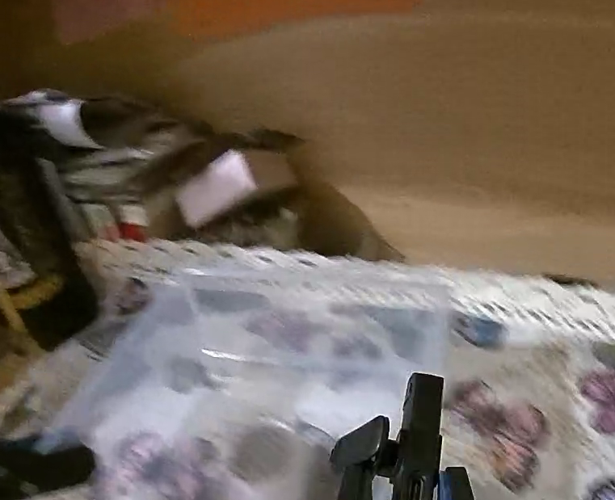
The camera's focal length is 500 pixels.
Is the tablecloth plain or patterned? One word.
Patterned

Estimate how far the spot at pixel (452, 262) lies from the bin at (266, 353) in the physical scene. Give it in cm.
17.5 centimeters

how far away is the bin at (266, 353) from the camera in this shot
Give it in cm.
31.8 centimeters

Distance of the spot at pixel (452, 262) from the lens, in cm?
39.9 centimeters

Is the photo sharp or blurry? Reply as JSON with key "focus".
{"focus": "blurry"}

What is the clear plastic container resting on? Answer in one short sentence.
The clear plastic container is on a printed tablecloth.

